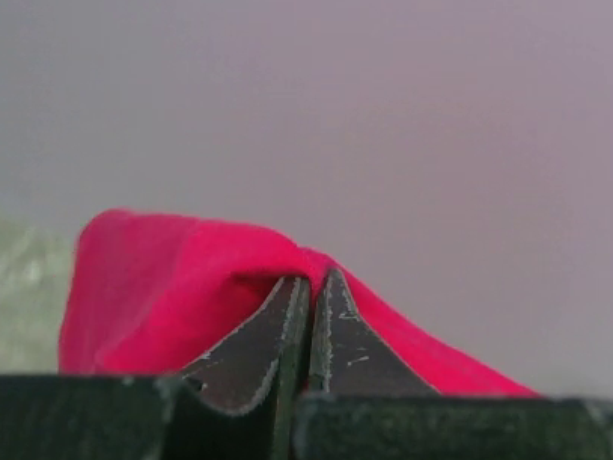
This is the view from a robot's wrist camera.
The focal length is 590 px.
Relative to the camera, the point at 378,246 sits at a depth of 0.550 m.
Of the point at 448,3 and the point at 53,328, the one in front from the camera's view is the point at 448,3.
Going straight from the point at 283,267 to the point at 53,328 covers 0.496 m.
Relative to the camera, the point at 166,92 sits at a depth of 0.453 m.
